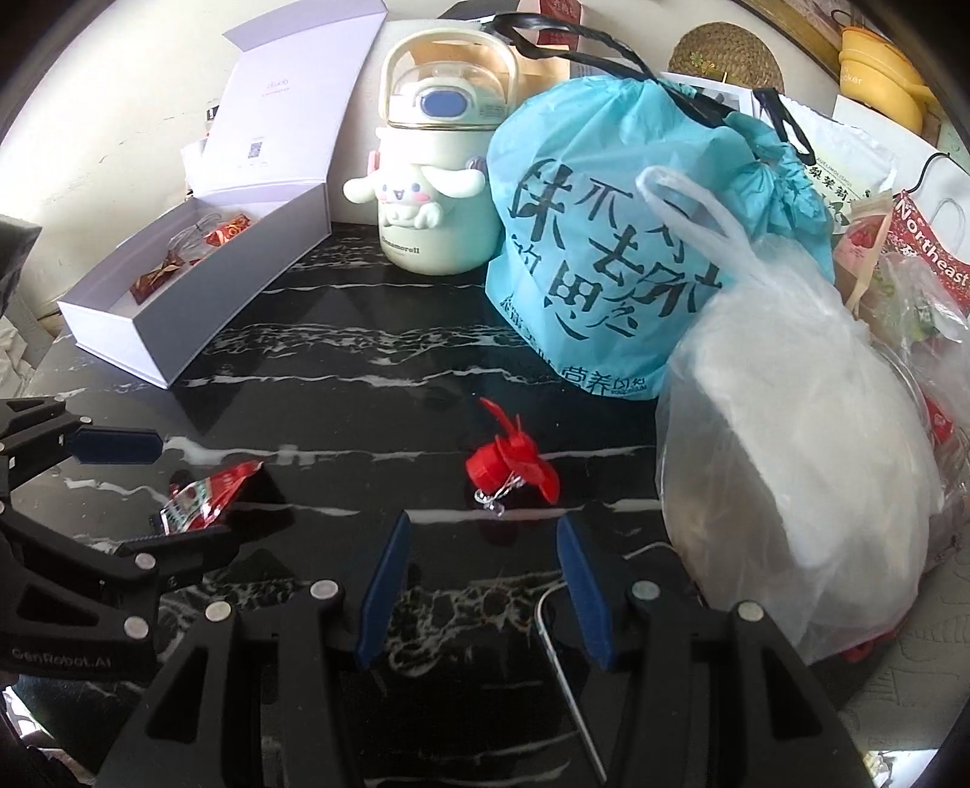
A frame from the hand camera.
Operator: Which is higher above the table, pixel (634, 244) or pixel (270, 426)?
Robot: pixel (634, 244)
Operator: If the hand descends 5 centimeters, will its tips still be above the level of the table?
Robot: No
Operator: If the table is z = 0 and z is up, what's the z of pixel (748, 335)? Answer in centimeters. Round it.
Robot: 10
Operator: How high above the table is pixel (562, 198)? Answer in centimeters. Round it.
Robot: 11
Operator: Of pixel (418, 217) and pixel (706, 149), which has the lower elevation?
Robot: pixel (418, 217)
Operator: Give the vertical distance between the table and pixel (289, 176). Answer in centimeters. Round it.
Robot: 7
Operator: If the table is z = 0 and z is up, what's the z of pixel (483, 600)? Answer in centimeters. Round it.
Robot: 0
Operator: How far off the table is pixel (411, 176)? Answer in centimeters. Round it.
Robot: 9
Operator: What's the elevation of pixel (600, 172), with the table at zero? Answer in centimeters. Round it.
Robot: 12
